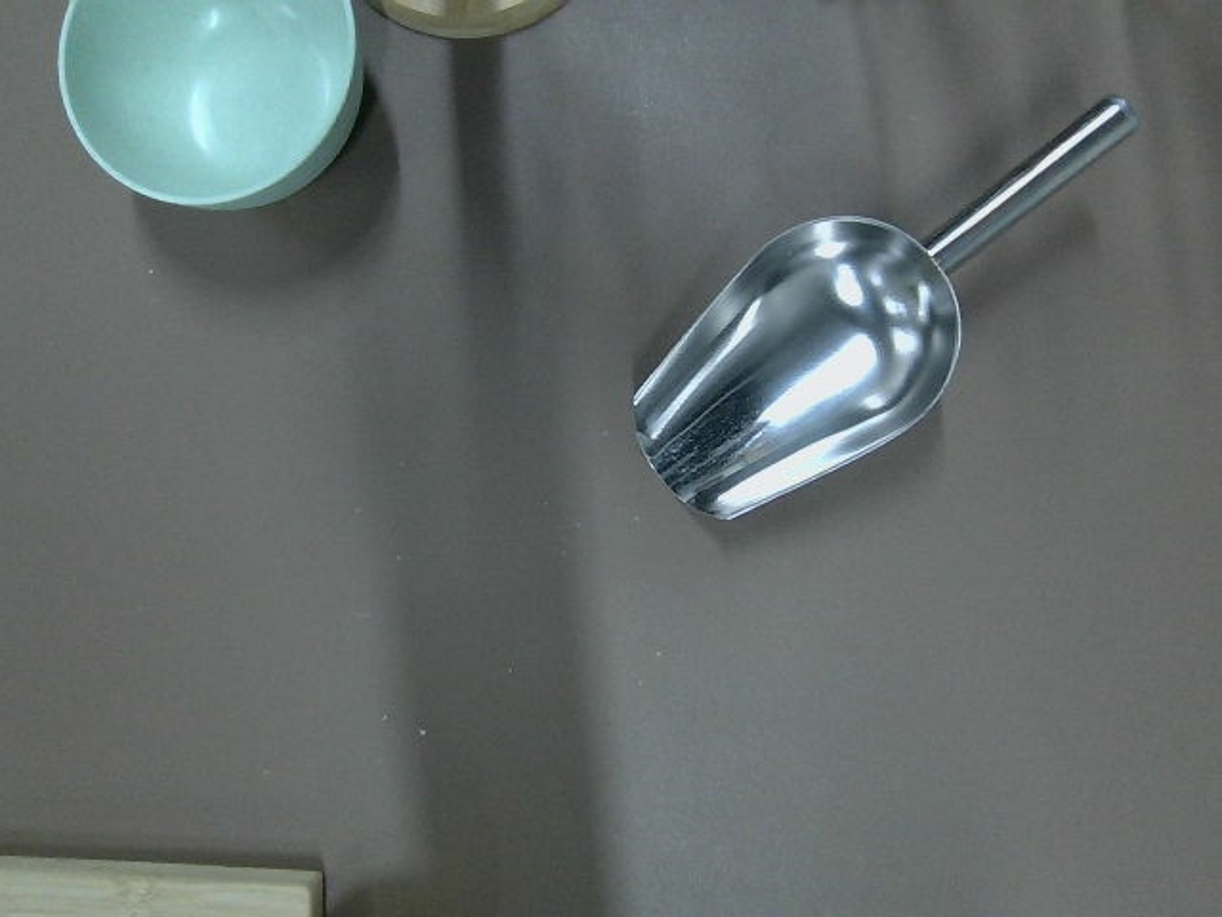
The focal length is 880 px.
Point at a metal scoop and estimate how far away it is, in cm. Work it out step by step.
Pixel: (825, 348)
Opposite edges: (822, 219), (955, 353)
Size in pixels = √((955 - 822)² + (353 - 219)²) = 189 px
Real size ≈ 7.8 cm
Depth = focal length × real size / size in pixels = 880 × 7.8 / 189 = 36.3 cm
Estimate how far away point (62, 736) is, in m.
0.433
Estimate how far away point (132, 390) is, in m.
0.436
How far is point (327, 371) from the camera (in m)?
0.428
